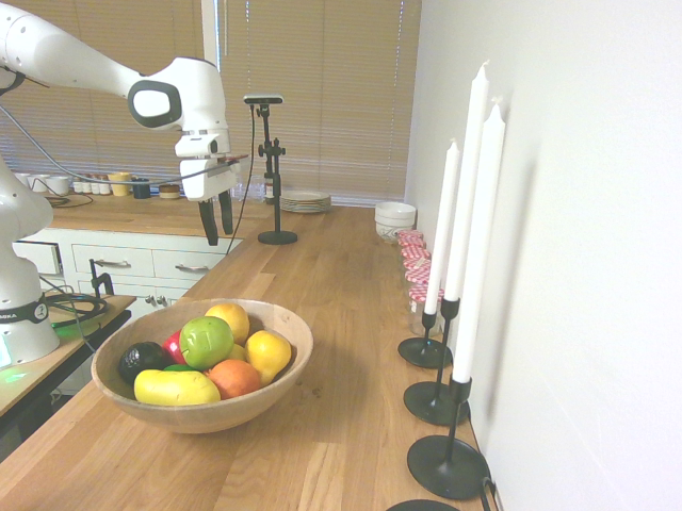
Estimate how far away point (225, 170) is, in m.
0.87
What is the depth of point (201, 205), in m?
0.80
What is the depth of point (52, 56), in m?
0.76
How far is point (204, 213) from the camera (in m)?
0.81
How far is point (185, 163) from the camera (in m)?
0.75
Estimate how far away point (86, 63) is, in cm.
81.4
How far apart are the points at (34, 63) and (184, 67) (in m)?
0.28
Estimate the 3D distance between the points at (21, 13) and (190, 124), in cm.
35.6
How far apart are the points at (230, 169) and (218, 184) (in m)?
0.08
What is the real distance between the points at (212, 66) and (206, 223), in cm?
28.9
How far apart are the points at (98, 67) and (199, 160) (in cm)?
32.3
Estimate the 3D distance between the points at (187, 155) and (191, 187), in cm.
5.7
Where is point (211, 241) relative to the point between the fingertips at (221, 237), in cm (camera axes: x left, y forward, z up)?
0.6, -4.7, -0.8
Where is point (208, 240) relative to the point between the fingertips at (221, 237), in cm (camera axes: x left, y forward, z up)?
1.2, -4.8, -0.6
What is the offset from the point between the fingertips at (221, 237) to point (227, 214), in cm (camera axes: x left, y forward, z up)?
-0.7, 2.6, 5.2
